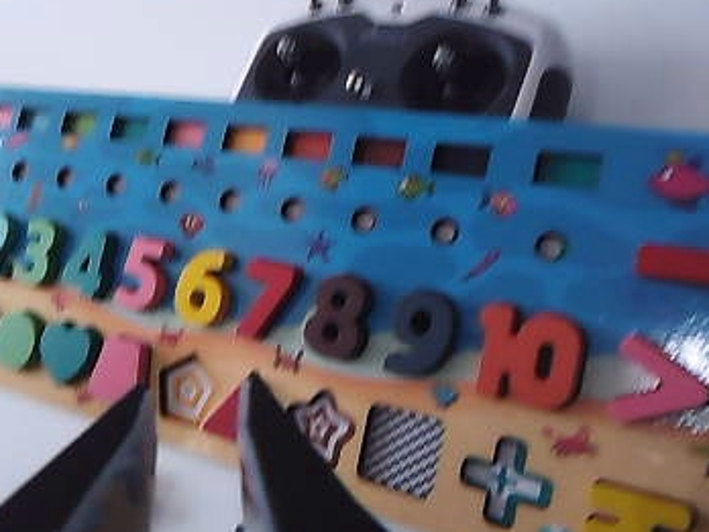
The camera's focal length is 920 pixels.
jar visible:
No.
nearer the camera, the spot at column 184, row 70 or the spot at column 522, row 406:
spot at column 522, row 406
camera range to the spot at column 84, row 70 (metres):
0.62
